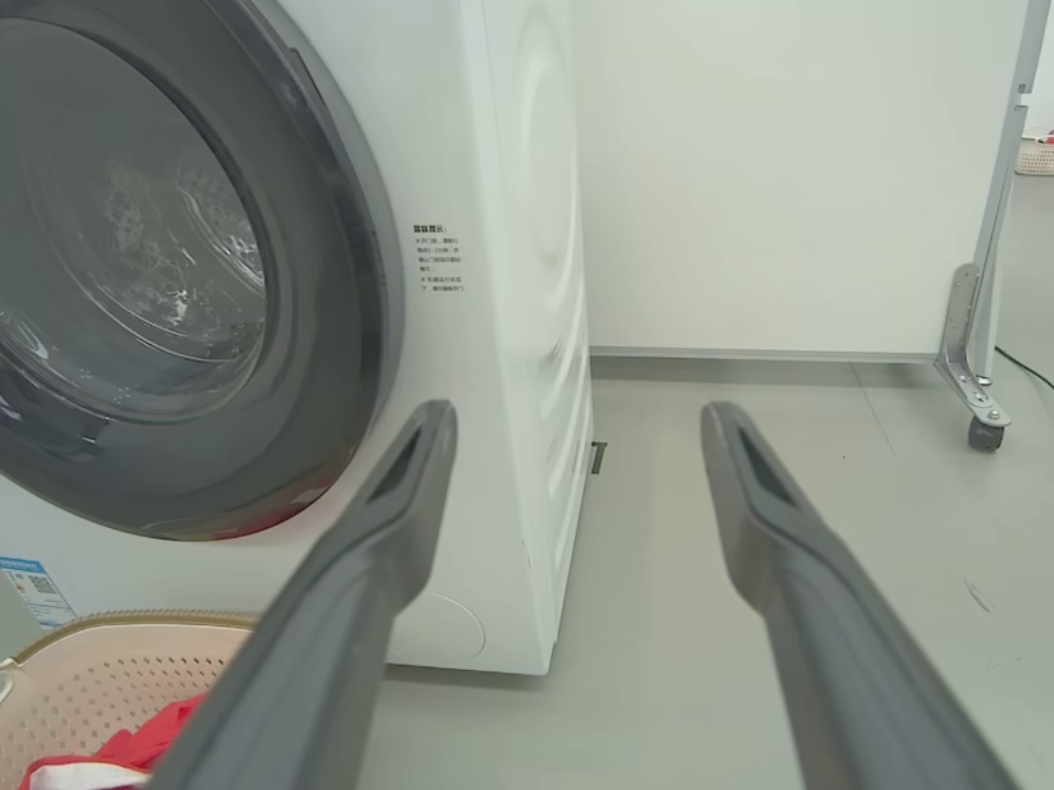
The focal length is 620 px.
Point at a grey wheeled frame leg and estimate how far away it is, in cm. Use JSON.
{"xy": [971, 386], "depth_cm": 100.3}
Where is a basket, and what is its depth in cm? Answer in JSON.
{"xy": [125, 661], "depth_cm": 59.2}
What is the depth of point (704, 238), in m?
1.025
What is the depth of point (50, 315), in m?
0.485
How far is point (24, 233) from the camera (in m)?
0.448
